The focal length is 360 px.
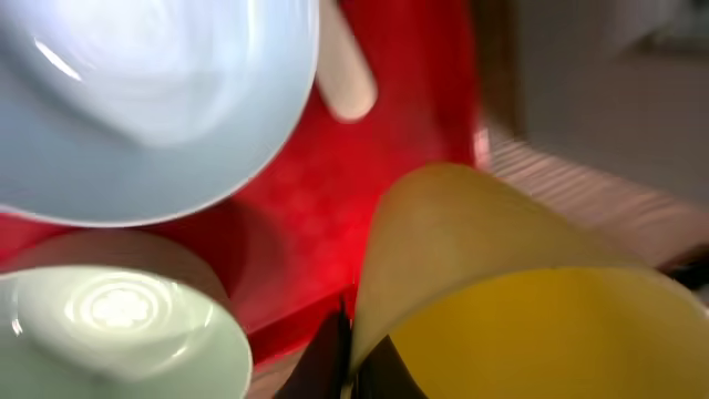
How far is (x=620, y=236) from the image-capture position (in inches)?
11.48

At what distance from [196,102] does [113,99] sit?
3.0 cm

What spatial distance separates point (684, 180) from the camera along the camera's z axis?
0.461ft

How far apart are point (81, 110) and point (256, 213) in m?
0.080

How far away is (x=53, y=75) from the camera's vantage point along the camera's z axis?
12.5 centimetres

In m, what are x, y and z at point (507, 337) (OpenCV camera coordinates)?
(0.047, 0.042, 0.110)

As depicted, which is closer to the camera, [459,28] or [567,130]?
[459,28]

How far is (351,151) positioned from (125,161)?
96mm

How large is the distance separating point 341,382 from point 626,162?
164 millimetres

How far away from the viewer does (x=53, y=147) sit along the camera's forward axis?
0.123 meters

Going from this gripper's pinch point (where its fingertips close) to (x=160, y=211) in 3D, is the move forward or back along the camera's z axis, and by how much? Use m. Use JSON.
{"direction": "forward", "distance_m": 0.023}

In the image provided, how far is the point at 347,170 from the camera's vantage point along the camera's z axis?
18.2cm

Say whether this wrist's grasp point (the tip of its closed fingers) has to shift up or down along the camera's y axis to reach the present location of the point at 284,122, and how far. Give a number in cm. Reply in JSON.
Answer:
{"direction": "up", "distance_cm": 6.0}

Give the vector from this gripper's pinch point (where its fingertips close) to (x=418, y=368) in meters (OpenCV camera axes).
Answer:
(0.020, 0.017, 0.014)

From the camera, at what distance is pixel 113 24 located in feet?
0.405

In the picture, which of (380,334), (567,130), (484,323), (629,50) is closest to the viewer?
(380,334)

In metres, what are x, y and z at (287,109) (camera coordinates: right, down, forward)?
(-0.022, -0.030, 0.120)

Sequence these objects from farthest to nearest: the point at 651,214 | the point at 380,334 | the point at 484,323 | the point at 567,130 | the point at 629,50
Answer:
the point at 651,214 → the point at 567,130 → the point at 629,50 → the point at 484,323 → the point at 380,334

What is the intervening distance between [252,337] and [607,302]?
18.1cm

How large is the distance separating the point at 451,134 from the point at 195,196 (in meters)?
0.126

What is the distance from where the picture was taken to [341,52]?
0.152 meters

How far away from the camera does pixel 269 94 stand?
0.429 feet

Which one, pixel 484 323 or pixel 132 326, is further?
pixel 132 326

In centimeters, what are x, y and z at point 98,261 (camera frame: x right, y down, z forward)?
(-9.2, 2.2, 12.8)

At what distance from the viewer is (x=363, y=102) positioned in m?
0.166

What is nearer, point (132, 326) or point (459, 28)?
point (459, 28)

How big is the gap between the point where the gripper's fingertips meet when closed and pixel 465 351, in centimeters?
4.2
